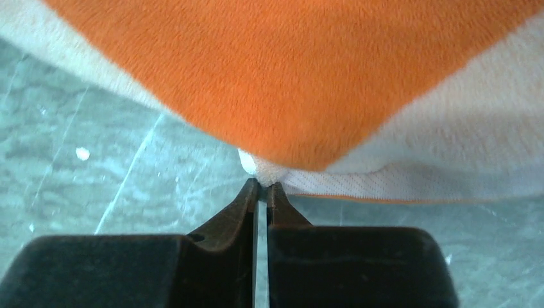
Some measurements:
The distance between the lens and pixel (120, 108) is 14.7 centimetres.
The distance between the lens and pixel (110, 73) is 13.5 centimetres.
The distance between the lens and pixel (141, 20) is 12.7 centimetres.
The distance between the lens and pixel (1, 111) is 15.1 centimetres.
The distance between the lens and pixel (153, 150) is 15.3 centimetres.
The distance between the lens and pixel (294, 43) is 12.8 centimetres.
